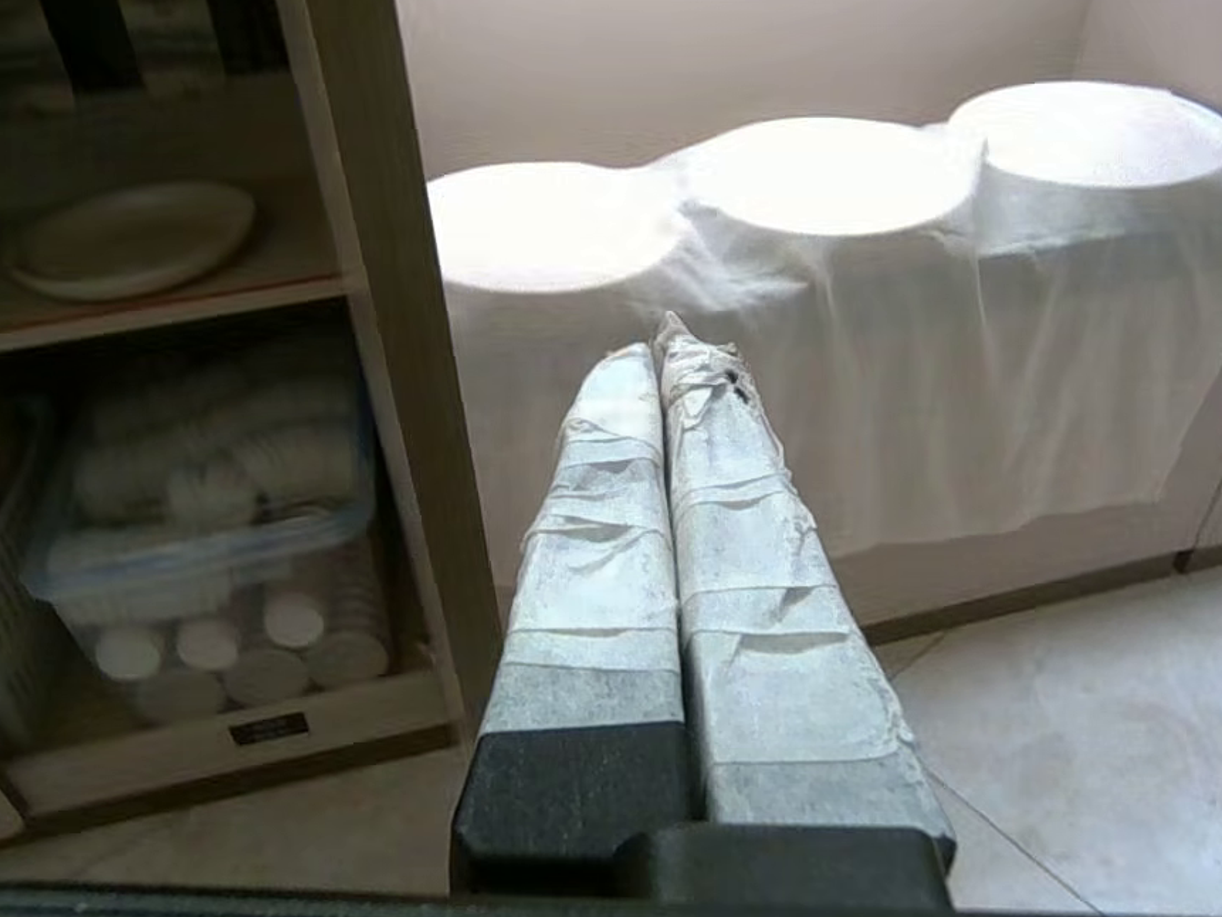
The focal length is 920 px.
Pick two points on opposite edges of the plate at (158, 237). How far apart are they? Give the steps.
True size ≈ 20.0 cm
Edges: (6, 268), (253, 218)
Apparent size = √((253 − 6)² + (268 − 218)²) = 252 px
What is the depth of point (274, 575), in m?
0.790
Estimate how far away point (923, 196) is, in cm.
79.0
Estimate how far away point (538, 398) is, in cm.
72.2
